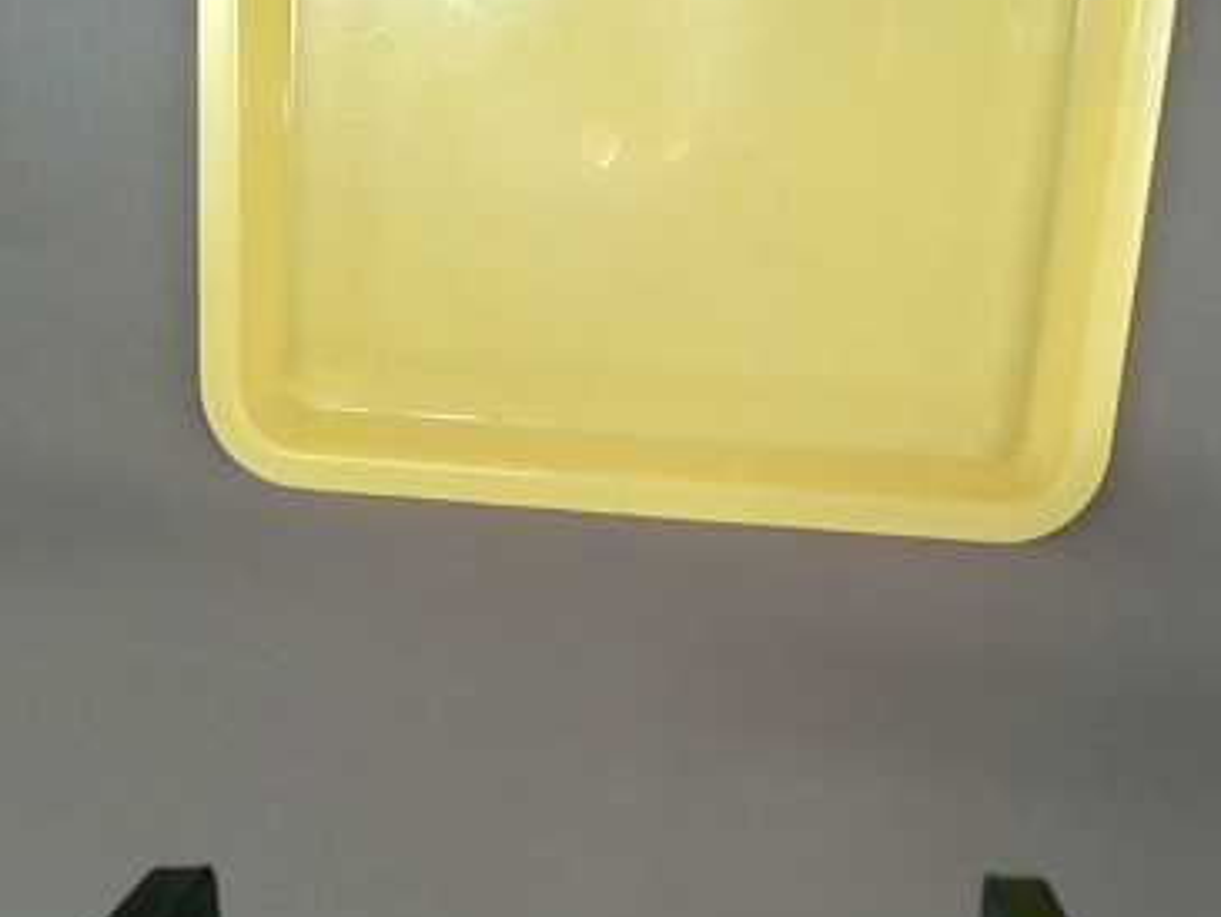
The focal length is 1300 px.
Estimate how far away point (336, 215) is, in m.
0.48
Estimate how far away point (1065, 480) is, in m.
0.48
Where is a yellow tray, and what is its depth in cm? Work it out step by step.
Pixel: (670, 128)
Opposite edges: (201, 93), (1151, 165)
Size in pixels = sqrt((1151 - 201)^2 + (165 - 93)^2) = 953 px
Real size ≈ 33.4 cm
Depth = focal length * real size / size in pixels = 1300 * 33.4 / 953 = 45.6 cm
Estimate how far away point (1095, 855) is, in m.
0.53
